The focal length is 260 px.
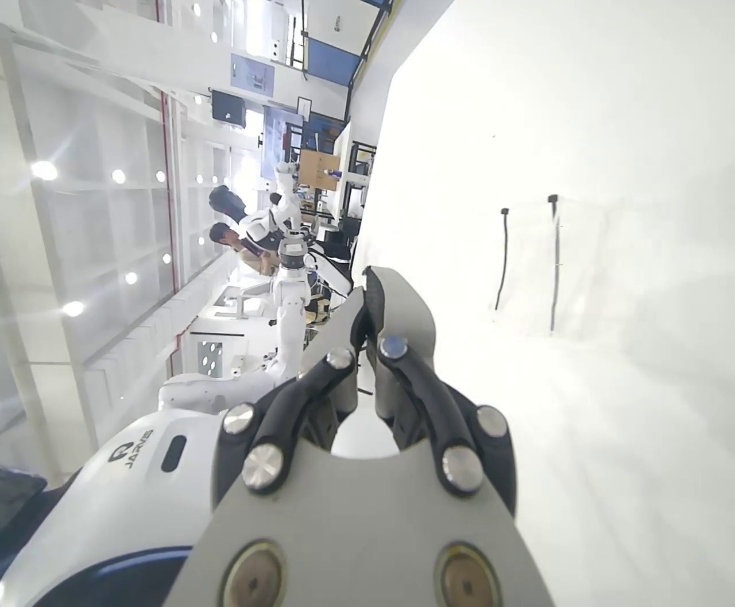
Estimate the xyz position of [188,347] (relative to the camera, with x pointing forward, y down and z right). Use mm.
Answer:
(4551, 1114, -3509)

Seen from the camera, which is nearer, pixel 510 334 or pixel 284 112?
pixel 510 334

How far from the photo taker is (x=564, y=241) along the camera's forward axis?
19.5 centimetres

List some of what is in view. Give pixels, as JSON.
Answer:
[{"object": "zip ties", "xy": [503, 259]}]

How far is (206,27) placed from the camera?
4.084 meters

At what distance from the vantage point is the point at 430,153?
17.09 inches

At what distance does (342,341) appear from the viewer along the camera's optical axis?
0.308 feet

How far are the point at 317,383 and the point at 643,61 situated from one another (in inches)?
10.05

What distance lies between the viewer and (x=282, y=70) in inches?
167.08

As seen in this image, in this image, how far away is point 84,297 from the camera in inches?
121.75

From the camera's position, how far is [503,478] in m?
0.061

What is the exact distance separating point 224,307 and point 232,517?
18.806 ft

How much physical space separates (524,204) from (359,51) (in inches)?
207.13

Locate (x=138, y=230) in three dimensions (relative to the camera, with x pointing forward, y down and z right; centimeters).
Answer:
(374.1, -80.1, -361.9)

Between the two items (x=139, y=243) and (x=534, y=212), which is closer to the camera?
(x=534, y=212)

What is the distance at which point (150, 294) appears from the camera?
4096 mm

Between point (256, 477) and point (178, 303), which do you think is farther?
point (178, 303)

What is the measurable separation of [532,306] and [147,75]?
4.711 m
